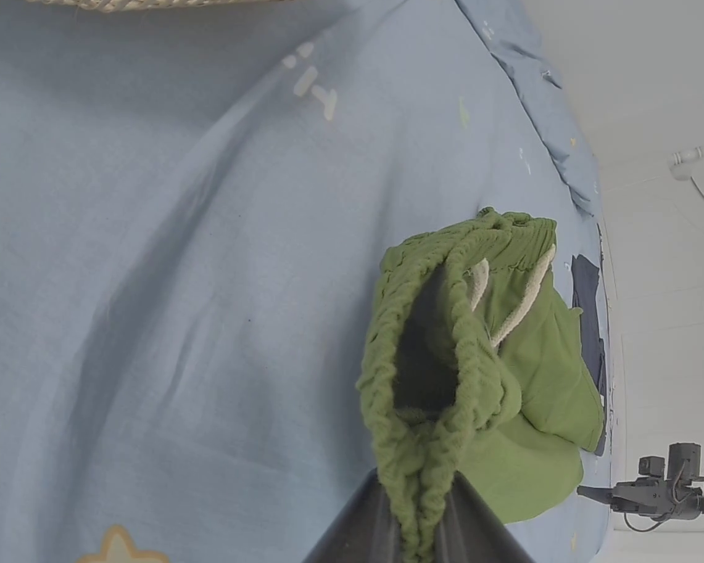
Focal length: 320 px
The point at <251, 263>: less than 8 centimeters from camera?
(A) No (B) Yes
A
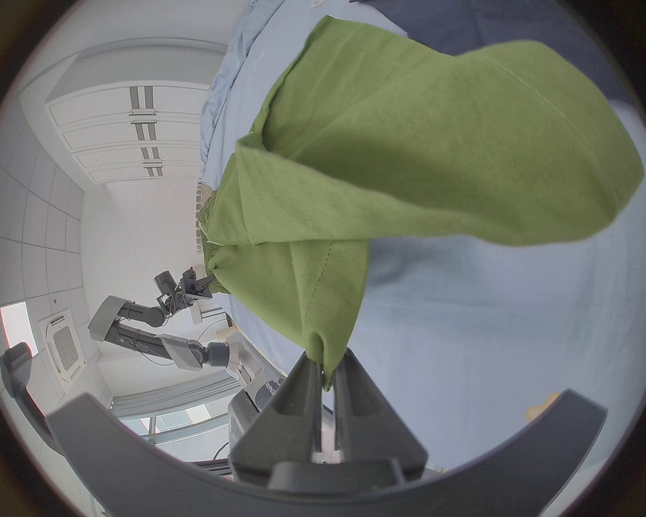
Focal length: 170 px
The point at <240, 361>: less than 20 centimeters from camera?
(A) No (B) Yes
A
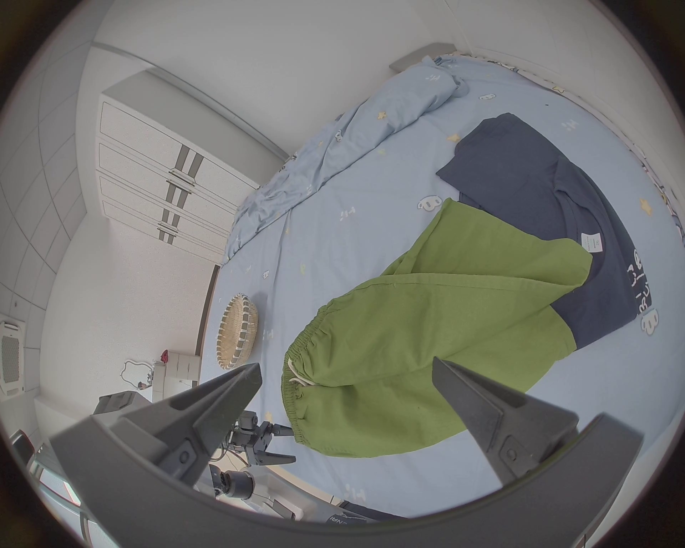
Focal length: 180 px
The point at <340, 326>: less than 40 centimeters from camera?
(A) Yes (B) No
A
